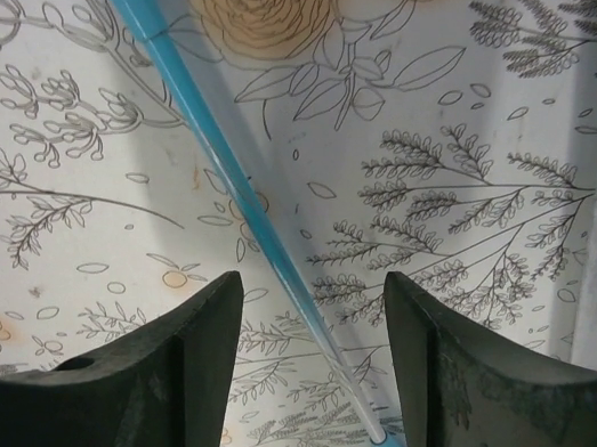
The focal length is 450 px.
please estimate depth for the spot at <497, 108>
128 mm
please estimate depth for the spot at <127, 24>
109 mm
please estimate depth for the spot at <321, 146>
135 mm
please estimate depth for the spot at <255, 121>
131 mm
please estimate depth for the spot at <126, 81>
124 mm
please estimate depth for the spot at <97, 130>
132 mm
